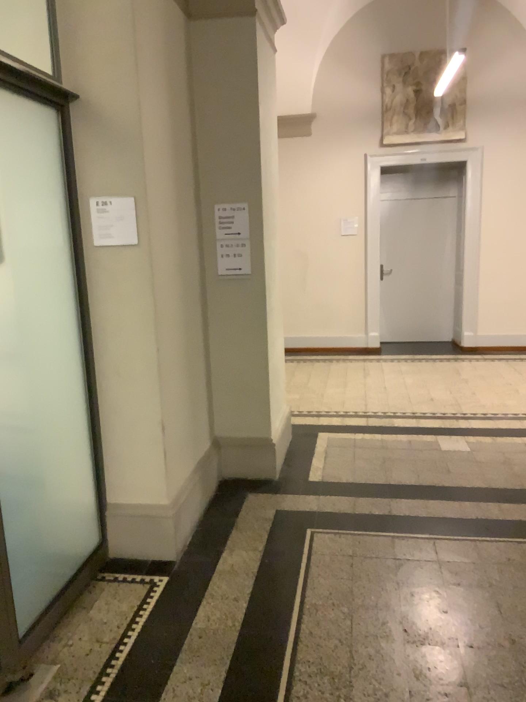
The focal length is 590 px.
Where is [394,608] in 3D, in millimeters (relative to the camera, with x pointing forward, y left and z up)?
(2432, -550, -1099)

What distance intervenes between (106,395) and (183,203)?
1.19 meters

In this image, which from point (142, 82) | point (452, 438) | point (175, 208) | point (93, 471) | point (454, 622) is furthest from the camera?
point (452, 438)

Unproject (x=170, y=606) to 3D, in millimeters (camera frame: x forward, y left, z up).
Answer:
(2512, 394, -1124)

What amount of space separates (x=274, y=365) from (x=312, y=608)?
1.67 meters

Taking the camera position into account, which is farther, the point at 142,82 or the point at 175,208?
the point at 175,208

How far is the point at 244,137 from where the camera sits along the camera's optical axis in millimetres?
3443

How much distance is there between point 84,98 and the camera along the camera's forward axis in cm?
257

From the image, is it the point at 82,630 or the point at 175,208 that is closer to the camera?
the point at 82,630

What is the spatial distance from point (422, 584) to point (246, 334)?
1.78 meters

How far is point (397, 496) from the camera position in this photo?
11.3 feet

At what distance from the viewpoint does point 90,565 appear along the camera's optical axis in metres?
2.77

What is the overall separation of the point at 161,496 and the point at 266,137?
225 centimetres

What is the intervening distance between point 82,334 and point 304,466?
1.83 meters

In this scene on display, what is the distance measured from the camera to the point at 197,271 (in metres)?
3.45

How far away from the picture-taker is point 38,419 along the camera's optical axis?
7.65 ft

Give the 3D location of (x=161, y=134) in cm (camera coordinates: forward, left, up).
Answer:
(269, 46, 96)

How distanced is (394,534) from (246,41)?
2.81m

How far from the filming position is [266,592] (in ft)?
8.44

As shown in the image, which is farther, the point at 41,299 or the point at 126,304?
the point at 126,304

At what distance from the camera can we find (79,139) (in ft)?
8.52

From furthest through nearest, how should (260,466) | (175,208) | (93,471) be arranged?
(260,466) → (175,208) → (93,471)

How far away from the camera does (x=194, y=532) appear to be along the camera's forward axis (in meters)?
3.11
